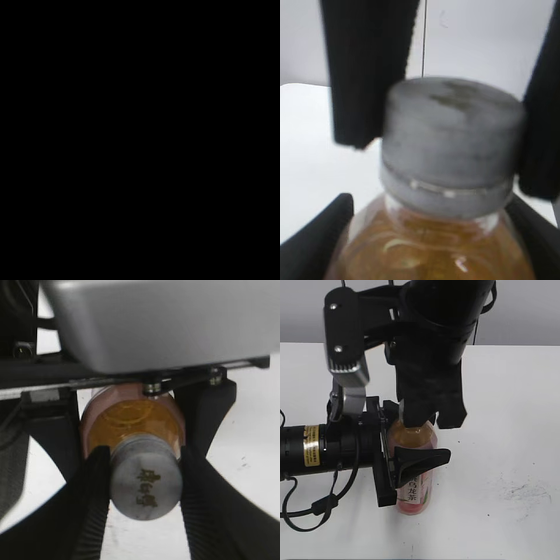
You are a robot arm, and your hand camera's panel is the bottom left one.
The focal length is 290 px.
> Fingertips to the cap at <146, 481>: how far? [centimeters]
About 1.7 cm
